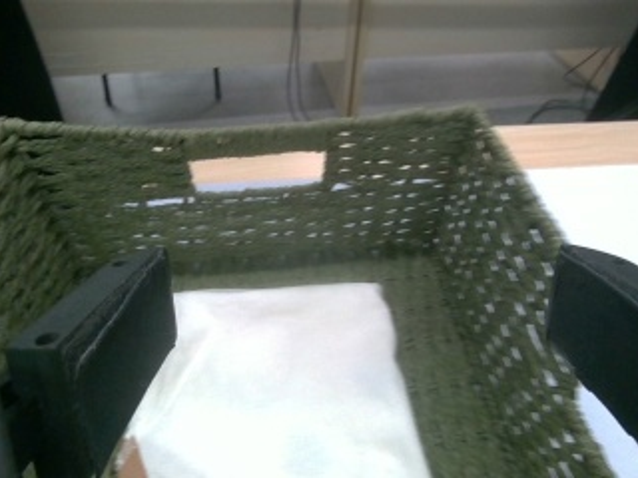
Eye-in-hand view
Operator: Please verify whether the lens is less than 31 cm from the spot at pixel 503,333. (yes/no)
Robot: yes
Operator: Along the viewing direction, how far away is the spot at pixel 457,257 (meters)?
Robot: 0.278 m
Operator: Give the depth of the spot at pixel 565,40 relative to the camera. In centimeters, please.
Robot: 149.2 cm
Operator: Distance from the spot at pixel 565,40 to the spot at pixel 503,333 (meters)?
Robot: 1.649 m
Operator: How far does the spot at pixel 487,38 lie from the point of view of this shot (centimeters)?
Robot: 144.1 cm
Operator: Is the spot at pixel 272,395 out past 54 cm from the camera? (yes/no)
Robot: no
